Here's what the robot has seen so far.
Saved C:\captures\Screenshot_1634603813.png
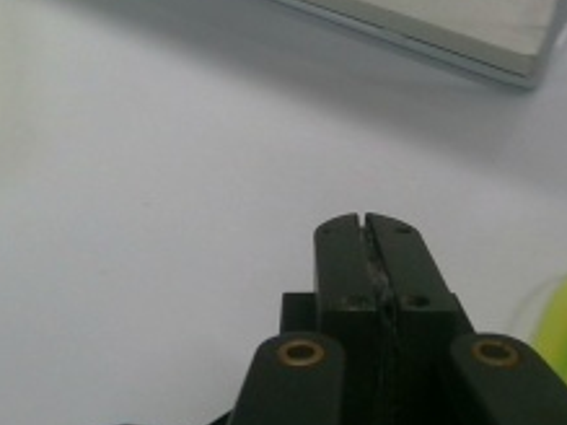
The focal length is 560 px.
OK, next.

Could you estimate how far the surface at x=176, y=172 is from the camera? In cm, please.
The image puts the surface at x=176, y=172 at a depth of 21.0 centimetres.
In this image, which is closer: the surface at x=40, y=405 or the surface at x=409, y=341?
Of the surface at x=409, y=341 and the surface at x=40, y=405, the one nearer the lens is the surface at x=409, y=341.
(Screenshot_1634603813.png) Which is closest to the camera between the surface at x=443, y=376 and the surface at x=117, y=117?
Out of the surface at x=443, y=376 and the surface at x=117, y=117, closest to the camera is the surface at x=443, y=376.
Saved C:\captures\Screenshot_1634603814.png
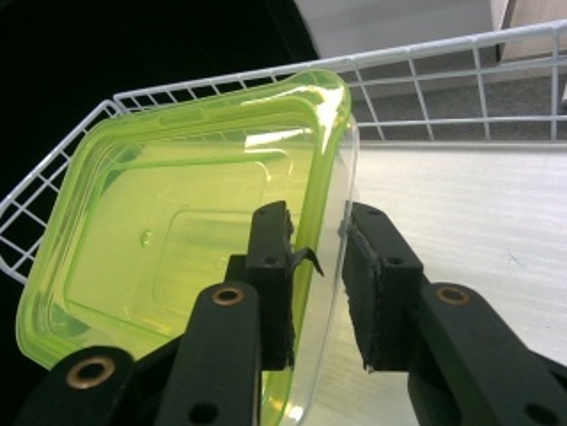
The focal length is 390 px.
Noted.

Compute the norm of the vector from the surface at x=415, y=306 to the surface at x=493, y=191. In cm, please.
The direct distance between the surface at x=415, y=306 and the surface at x=493, y=191 works out to 10.7 centimetres.
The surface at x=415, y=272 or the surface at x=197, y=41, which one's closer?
Between the surface at x=415, y=272 and the surface at x=197, y=41, the nearer to the camera turns out to be the surface at x=415, y=272.
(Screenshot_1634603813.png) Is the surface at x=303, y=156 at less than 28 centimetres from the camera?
Yes.
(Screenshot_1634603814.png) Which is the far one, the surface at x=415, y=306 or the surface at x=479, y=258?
As for the surface at x=415, y=306 and the surface at x=479, y=258, the farther away is the surface at x=479, y=258.
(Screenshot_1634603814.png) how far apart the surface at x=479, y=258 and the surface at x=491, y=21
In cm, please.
The actual distance between the surface at x=479, y=258 and the surface at x=491, y=21 is close to 162.5 centimetres.
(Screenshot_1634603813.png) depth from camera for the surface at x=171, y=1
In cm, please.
The surface at x=171, y=1 has a depth from the camera of 26.1 centimetres.
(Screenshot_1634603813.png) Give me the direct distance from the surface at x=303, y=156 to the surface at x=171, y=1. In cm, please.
Between the surface at x=303, y=156 and the surface at x=171, y=1, the distance is 11.0 centimetres.
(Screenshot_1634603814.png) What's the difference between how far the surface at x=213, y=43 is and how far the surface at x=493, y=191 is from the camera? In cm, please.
Seen from the camera, the surface at x=213, y=43 lies further off than the surface at x=493, y=191 by about 114.6 centimetres.
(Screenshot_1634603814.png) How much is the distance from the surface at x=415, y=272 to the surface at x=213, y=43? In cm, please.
Measured point to point, the surface at x=415, y=272 and the surface at x=213, y=43 are 138.8 centimetres apart.
